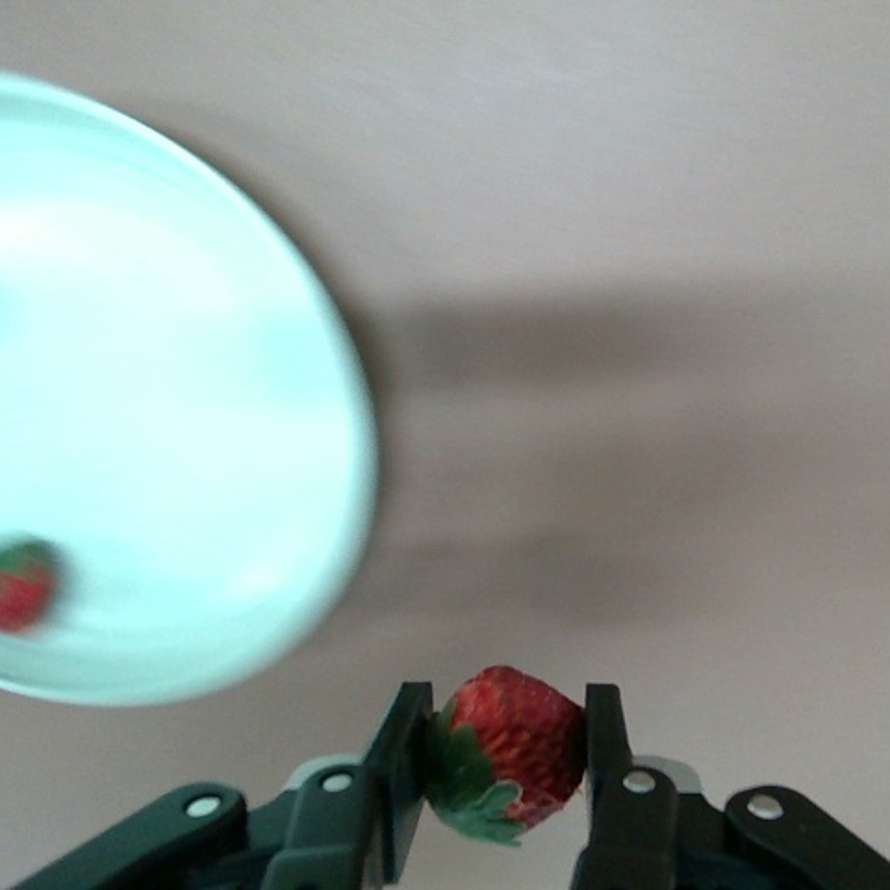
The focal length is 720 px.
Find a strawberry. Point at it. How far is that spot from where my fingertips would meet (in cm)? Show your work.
Where the fingertips would meet: pixel (505, 724), depth ≈ 16.4 cm
Strawberry: pixel (503, 751), depth ≈ 13.4 cm
Forward = object depth - fingertip depth = 13.4 - 16.4 = -3.0 cm
Right of the fingertips ≈ 0.1 cm
Down from the fingertips ≈ -0.6 cm
Distance = sqrt(forward^2 + right^2 + down^2) = sqrt((-3.0)^2 + 0.1^2 + (-0.6)^2) = 3.1 cm
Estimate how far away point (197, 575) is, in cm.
25.3
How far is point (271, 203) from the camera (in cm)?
22.1
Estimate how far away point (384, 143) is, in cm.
21.6
